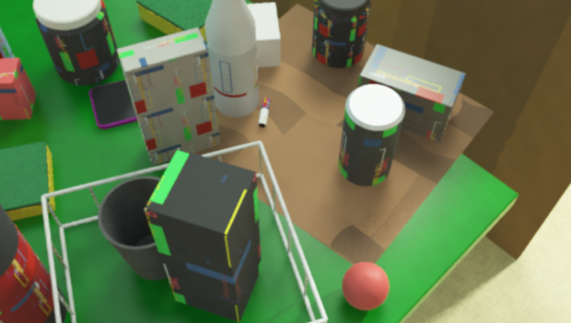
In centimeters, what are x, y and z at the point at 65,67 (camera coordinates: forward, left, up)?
(84.5, 29.0, 12.4)

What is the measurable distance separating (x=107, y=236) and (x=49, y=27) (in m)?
0.31

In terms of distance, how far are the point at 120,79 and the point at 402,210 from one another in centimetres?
42.6

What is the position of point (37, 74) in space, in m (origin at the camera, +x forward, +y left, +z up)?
(0.890, 0.344, 0.121)

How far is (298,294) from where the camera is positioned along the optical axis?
706 millimetres

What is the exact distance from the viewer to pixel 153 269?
0.68 meters

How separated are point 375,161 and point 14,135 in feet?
1.53

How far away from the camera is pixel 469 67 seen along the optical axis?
122.1 cm

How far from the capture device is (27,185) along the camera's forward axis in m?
0.75

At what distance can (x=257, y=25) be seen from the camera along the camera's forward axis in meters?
0.87

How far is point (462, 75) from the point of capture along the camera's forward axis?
2.607ft

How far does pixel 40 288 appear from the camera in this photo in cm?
61.8

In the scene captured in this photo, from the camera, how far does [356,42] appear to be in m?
0.86

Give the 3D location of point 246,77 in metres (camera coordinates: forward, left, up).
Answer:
(0.792, 0.049, 0.104)

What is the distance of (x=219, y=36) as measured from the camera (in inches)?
28.84
